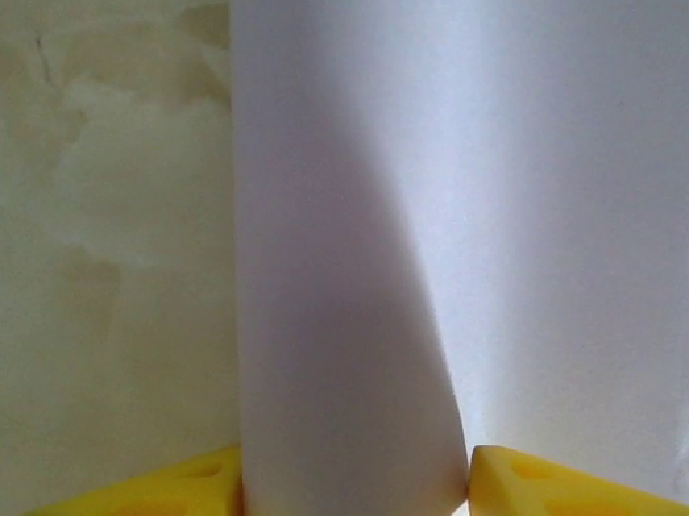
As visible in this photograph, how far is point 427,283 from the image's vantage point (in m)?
0.09

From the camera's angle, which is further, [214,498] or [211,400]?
[211,400]

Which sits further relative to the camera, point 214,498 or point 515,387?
point 515,387

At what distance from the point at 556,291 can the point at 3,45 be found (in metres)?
0.10

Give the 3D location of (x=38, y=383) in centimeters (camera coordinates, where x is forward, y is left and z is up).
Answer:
(9.1, 5.3, -2.2)

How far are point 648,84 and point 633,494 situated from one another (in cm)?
7.2

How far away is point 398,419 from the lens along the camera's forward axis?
0.08 meters

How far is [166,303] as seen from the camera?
9.2 centimetres

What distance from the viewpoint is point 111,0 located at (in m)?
0.09

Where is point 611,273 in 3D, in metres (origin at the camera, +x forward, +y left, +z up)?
(0.095, -0.050, -0.003)

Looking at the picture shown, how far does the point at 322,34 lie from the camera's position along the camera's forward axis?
8.3 centimetres

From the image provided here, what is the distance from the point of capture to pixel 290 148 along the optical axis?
0.269 feet

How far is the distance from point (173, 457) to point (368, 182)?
0.06 metres

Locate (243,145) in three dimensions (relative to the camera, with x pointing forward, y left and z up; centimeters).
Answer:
(8.7, 1.7, 1.9)

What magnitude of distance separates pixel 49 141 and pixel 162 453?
57 mm

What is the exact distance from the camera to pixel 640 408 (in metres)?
0.10

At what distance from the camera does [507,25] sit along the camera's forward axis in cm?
9.1

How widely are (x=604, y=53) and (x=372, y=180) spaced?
0.166 feet

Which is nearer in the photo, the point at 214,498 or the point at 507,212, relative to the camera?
the point at 214,498

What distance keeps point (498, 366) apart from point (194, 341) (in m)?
0.06

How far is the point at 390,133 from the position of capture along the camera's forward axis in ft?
0.28
